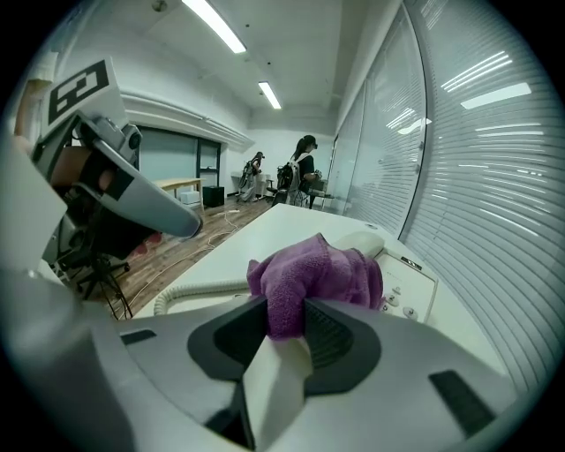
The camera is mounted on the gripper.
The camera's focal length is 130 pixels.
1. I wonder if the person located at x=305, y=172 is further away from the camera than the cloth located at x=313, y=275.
Yes
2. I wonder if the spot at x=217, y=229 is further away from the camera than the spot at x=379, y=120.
Yes
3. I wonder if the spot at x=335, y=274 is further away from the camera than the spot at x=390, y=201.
No
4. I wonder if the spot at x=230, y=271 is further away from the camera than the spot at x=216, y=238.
No
